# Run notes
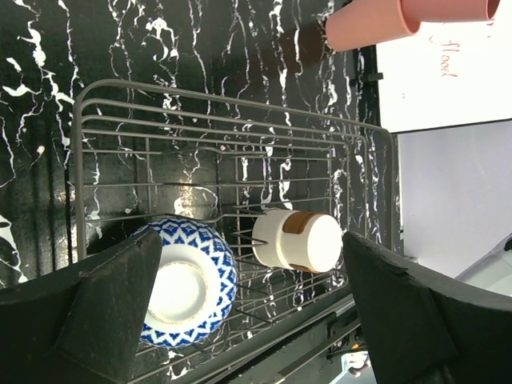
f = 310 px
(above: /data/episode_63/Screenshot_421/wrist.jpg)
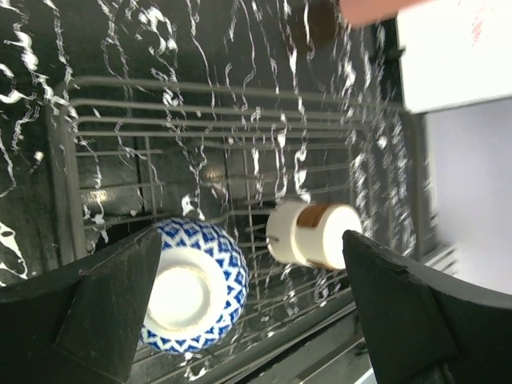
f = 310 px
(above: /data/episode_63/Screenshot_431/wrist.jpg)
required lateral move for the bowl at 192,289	left
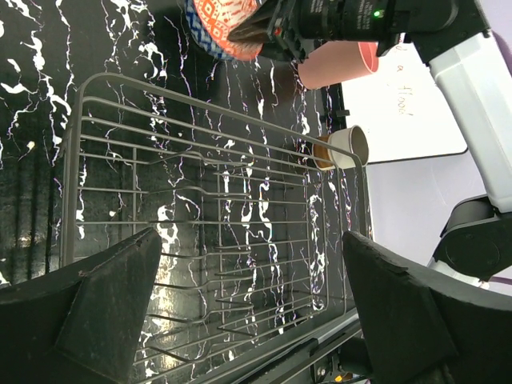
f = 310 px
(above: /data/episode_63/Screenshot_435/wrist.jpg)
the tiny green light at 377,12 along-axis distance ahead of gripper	0.28 m
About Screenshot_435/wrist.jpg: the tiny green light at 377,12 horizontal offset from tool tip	0.13 m right
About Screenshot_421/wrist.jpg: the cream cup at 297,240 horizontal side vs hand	right
